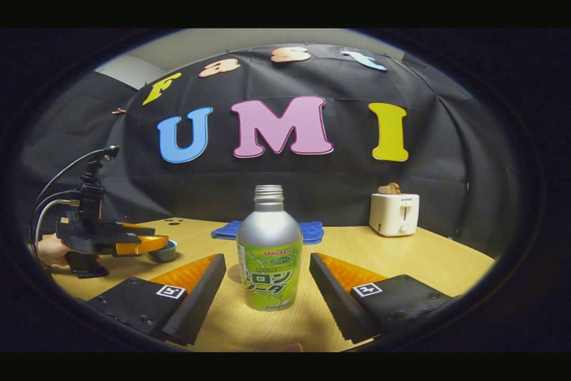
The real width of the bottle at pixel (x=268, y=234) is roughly 6.6 cm.
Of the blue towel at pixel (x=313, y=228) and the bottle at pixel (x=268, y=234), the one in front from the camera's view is the bottle.
